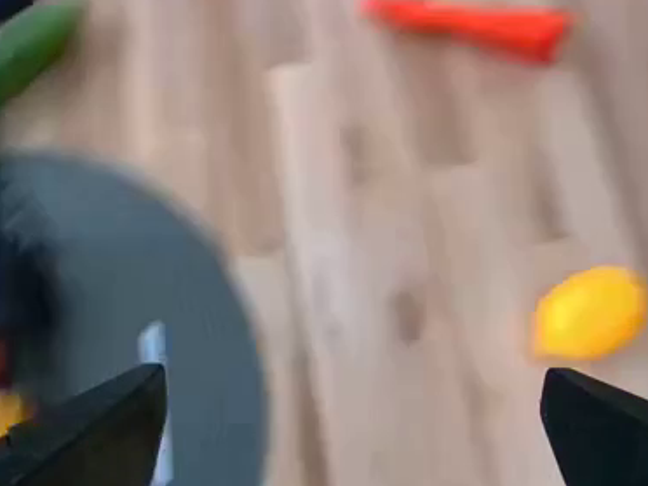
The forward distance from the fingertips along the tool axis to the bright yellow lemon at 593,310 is 199 mm.
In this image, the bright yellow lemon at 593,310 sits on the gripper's right.
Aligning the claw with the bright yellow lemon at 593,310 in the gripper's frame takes 145 mm to the right and 61 mm down.
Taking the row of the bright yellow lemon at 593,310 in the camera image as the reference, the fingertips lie below it.
